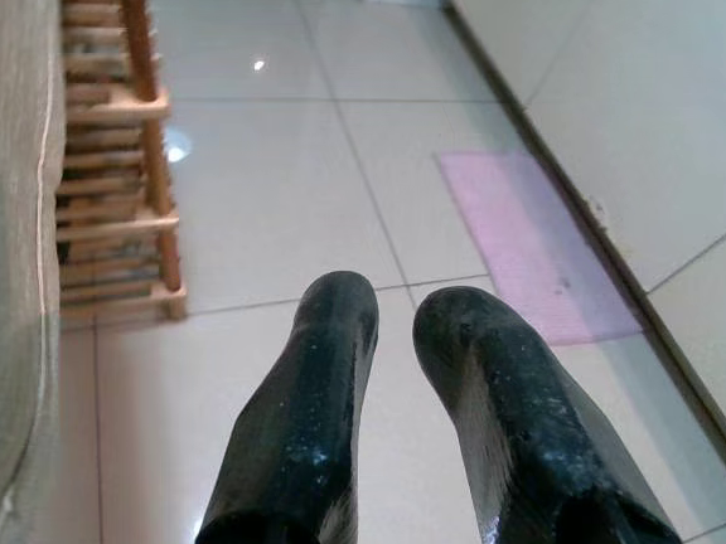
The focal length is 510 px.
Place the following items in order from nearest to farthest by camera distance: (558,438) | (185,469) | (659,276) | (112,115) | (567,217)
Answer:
(558,438) → (112,115) → (185,469) → (659,276) → (567,217)

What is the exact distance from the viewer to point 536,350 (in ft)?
0.230

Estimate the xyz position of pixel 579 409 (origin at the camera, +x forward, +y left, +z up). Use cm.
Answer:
(6.2, -2.6, -1.7)

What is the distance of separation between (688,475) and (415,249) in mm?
596

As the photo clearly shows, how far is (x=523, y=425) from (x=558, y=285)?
100.7 centimetres

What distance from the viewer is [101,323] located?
2.610 ft

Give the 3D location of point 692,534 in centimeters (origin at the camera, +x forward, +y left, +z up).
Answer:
(79.9, -51.9, -41.3)

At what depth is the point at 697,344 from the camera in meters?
0.857

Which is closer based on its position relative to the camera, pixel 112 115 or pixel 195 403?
pixel 112 115

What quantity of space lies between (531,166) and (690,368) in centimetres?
54.1

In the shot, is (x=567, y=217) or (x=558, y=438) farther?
(x=567, y=217)

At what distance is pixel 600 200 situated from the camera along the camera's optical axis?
1013 mm

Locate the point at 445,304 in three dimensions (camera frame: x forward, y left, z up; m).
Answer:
(0.090, -0.015, -0.006)

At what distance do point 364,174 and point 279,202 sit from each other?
0.198 metres

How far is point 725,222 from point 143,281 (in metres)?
0.920

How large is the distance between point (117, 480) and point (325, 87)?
911 mm

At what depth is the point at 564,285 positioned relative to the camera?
1002mm

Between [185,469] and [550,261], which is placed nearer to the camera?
[185,469]

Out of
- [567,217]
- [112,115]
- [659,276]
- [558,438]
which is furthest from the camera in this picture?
[567,217]

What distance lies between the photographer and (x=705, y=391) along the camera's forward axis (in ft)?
2.818

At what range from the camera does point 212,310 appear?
0.830m

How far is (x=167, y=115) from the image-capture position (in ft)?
1.629

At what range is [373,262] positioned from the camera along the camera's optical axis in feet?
3.056
